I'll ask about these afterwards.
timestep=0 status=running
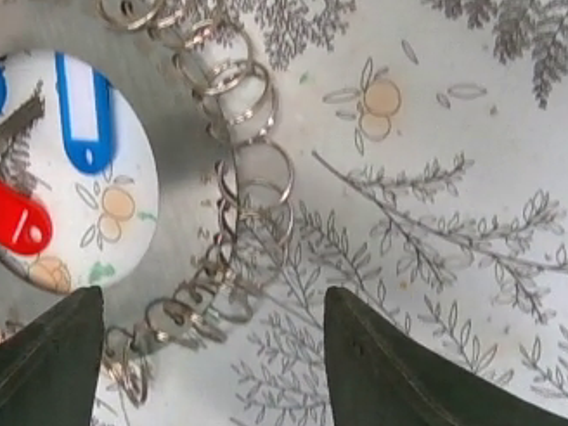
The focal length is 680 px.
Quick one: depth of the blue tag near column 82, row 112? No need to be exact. about 22 cm
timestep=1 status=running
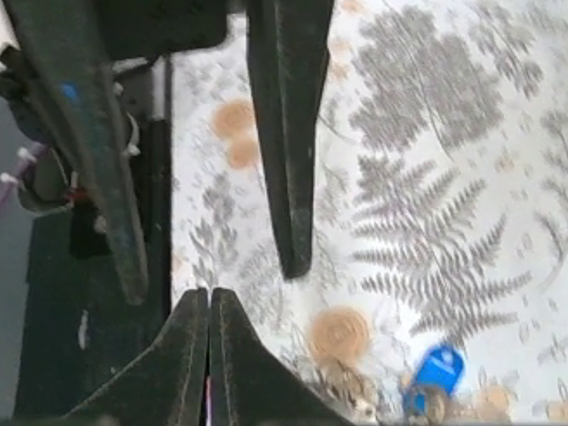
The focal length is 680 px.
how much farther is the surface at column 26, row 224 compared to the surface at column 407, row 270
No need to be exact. about 13 cm
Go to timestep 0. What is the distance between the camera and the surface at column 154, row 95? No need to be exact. about 21 cm
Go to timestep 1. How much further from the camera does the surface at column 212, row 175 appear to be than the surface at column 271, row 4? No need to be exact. about 39 cm
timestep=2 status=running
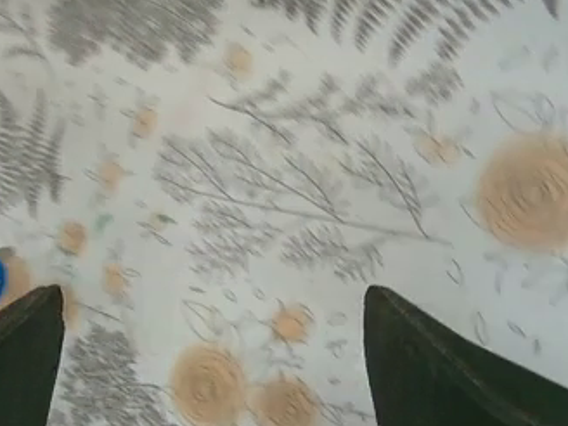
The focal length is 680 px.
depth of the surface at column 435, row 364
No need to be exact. about 10 cm
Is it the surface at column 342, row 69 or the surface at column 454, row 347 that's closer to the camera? the surface at column 454, row 347
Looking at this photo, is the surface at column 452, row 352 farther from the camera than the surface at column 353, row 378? no
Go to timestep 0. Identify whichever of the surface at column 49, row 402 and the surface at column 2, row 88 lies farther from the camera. the surface at column 2, row 88
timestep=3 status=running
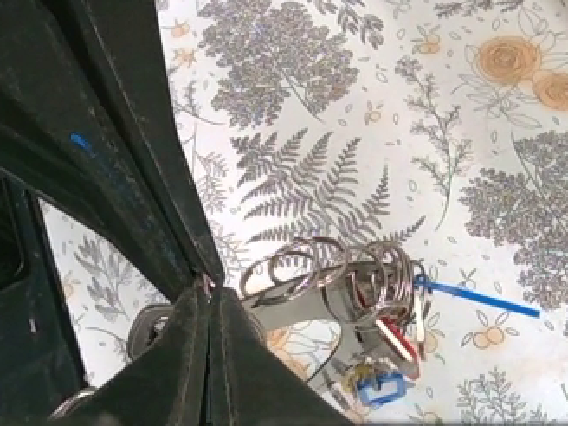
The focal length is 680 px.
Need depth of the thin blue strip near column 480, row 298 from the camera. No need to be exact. about 39 cm
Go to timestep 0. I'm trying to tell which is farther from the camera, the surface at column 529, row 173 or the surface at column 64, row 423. the surface at column 529, row 173
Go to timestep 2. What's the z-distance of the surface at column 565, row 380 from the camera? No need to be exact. about 27 cm
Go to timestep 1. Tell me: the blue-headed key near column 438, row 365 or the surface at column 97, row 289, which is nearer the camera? the blue-headed key near column 438, row 365
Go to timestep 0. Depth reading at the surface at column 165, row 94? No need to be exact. about 21 cm
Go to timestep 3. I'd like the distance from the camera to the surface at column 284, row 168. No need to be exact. about 46 cm
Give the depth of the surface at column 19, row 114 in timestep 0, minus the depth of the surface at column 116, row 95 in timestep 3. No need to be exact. 9 cm
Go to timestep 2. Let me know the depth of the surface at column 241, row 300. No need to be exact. about 33 cm
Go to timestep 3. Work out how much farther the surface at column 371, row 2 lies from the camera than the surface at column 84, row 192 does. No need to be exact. about 34 cm
